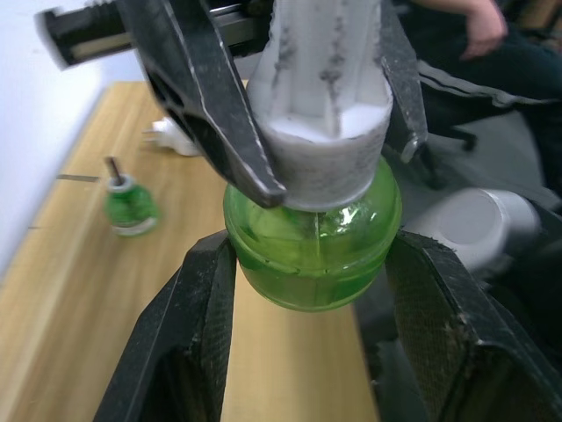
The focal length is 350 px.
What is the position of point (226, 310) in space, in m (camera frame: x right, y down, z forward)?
(-0.012, 0.022, 0.077)

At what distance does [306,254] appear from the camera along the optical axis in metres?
0.073

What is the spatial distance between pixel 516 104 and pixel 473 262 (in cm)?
76.1

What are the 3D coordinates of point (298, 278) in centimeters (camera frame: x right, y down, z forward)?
(0.4, 1.5, 7.6)

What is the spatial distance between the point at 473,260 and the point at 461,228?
0.034m

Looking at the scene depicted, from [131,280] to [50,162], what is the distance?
0.190m

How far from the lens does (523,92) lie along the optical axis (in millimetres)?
858

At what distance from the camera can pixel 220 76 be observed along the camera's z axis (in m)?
0.063

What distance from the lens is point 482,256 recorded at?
32.7 cm

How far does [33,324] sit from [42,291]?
0.098 feet

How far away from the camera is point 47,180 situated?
1.216 ft

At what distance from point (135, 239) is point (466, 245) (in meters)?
0.319

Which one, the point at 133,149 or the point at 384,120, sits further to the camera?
the point at 133,149

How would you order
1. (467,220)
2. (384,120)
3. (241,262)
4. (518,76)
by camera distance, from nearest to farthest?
(384,120), (241,262), (467,220), (518,76)

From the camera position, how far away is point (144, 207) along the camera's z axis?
322mm

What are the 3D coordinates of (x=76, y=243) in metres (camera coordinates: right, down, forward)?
(-0.188, 0.031, 0.317)

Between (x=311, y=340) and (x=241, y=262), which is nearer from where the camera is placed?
(x=241, y=262)

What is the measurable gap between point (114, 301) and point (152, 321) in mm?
244

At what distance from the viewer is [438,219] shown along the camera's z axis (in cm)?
37.3

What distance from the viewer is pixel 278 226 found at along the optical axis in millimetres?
73

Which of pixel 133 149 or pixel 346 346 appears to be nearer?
pixel 346 346

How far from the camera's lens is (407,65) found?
2.86 inches

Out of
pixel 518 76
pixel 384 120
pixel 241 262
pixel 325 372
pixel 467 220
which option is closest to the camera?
pixel 384 120
